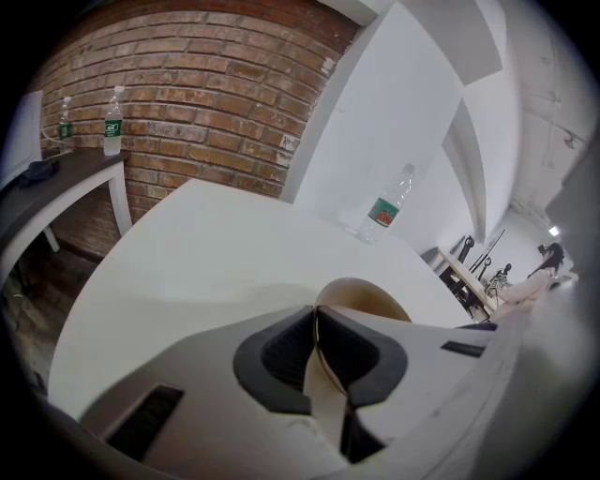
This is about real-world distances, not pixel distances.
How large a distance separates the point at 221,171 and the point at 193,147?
0.408 ft

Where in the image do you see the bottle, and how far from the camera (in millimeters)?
[384, 206], 307 millimeters

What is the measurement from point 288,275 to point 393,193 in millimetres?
304

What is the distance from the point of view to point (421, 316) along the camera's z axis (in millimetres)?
210

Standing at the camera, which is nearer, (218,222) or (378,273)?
(218,222)

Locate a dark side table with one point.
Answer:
(56, 183)

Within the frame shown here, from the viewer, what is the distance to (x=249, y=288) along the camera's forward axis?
0.137 m

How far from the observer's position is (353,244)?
0.327m

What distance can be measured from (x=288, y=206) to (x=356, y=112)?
28.4 centimetres

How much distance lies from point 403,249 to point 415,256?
0.080 metres

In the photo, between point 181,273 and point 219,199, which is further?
point 219,199

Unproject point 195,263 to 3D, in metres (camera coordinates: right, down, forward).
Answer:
(-0.119, 0.030, 0.126)

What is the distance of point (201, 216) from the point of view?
0.184 metres

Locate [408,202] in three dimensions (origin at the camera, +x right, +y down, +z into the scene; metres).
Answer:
(0.391, -0.129, 0.469)

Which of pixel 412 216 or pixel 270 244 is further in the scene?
pixel 412 216

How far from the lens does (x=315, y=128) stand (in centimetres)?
32.2

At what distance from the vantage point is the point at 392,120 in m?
0.275

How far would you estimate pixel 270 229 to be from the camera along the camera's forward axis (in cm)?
23.7

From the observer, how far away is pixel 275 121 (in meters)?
0.370
